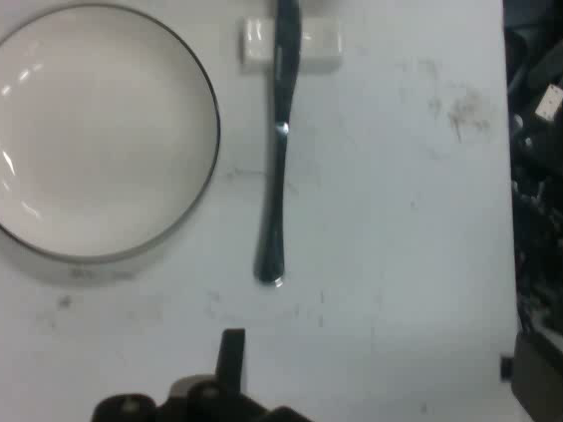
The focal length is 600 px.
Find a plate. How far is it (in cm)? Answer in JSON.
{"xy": [91, 131], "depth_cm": 44.5}
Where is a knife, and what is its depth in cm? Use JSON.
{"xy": [279, 139], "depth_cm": 44.7}
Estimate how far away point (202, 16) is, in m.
0.459
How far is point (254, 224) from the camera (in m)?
0.443
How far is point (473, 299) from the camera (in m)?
0.439
